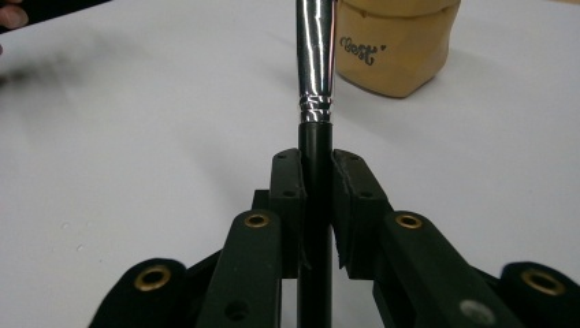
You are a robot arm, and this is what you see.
- depth of the tan pouch-shaped holder located at column 394, row 43
Report lengths in m. Tell me briefly.
- Somewhere near 0.183 m.
- Is the point at column 208, row 92 less than 0.1 m out from the lens? (yes/no)
- no
- So is the makeup brush located at column 315, row 82 further from the camera than 0.13 m, would you say? (yes/no)
- no
- Camera-wise, the point at column 549, row 159 or the point at column 51, row 151, which is closer? Tell me briefly.
- I'd say the point at column 549, row 159.
- The point at column 412, row 15 — depth in m? Tell me briefly.
- Roughly 0.170 m.
- What's the distance from my viewpoint to the point at column 456, row 182 in m? Tell me briefly.
- The point at column 456, row 182 sits about 0.159 m away.
- Let me know the depth of the point at column 29, row 186. Report lengths in m. Tell me briefly.
- The camera is 0.196 m from the point at column 29, row 186.
